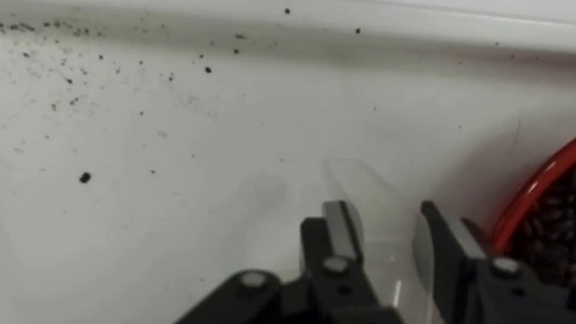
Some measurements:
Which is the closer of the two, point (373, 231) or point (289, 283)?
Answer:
point (289, 283)
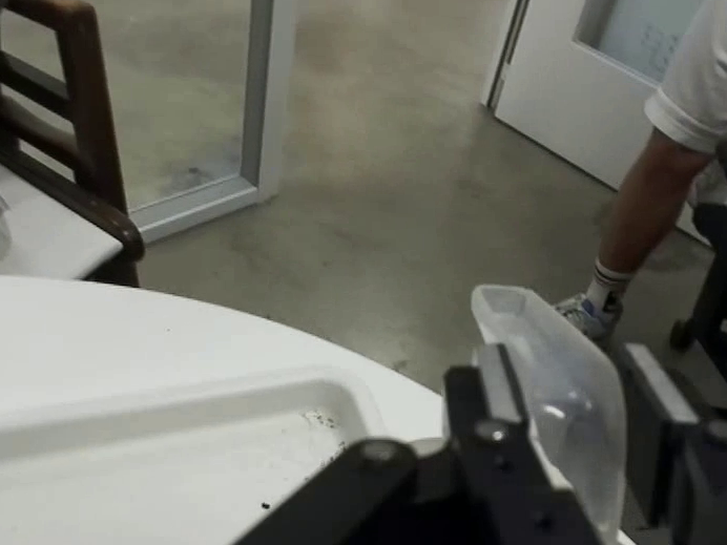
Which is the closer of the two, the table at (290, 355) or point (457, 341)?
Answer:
table at (290, 355)
